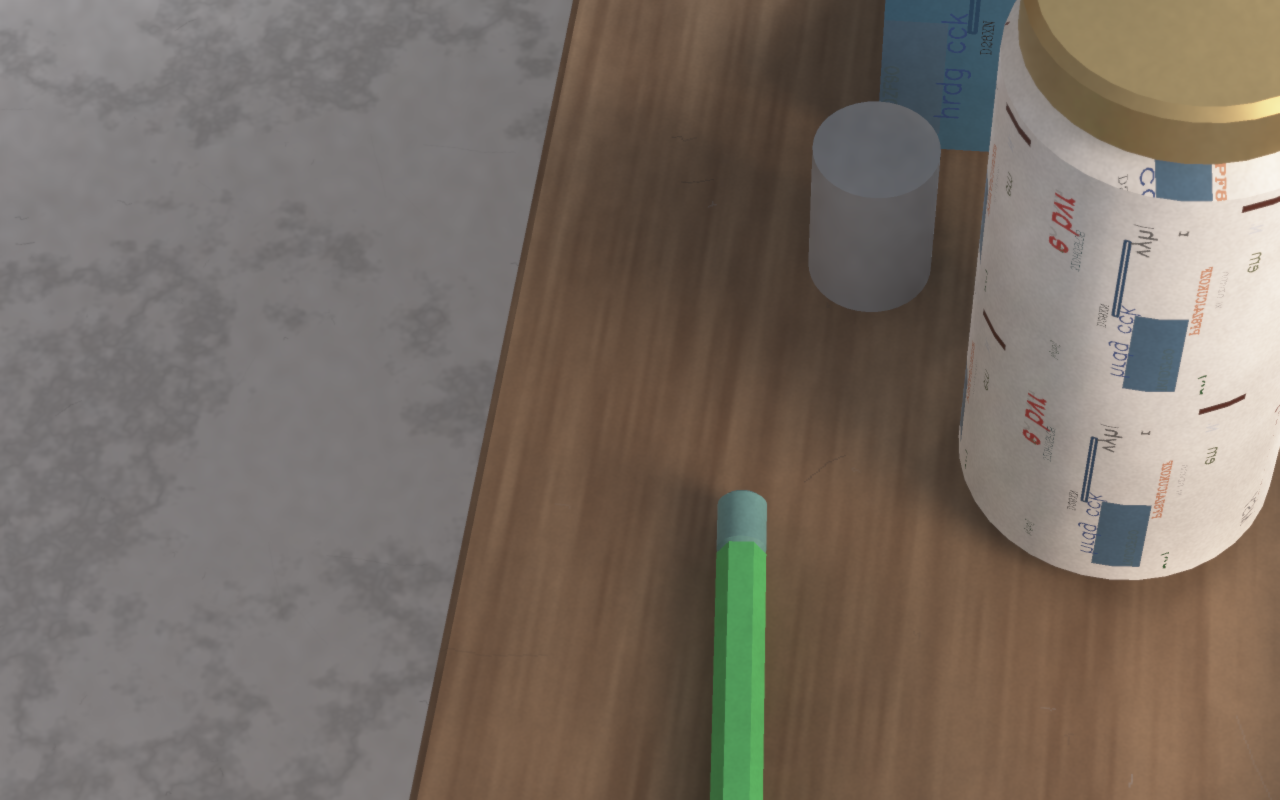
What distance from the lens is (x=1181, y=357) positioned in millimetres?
578

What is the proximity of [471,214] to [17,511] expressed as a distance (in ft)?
1.107

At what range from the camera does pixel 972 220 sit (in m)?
0.707

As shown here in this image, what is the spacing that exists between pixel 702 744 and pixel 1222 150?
6.77 inches

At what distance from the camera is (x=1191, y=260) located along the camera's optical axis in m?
0.555

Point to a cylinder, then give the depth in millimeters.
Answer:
(873, 205), 662 millimeters

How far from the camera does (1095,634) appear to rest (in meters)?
0.640

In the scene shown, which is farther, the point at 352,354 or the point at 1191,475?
the point at 352,354

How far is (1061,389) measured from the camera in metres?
0.596

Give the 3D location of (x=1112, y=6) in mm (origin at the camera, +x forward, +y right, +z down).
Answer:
(542, 84, -70)

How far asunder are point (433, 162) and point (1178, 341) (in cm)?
136.8

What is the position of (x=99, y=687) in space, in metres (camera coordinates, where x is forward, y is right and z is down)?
(1.692, -0.301, 0.160)

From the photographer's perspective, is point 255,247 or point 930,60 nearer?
point 930,60

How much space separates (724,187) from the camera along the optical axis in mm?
715

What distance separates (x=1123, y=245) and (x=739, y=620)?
12.6 cm

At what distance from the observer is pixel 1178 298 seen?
1.849ft

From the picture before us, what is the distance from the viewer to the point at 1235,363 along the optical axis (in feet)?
1.915

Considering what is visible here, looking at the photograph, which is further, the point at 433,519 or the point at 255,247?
the point at 255,247
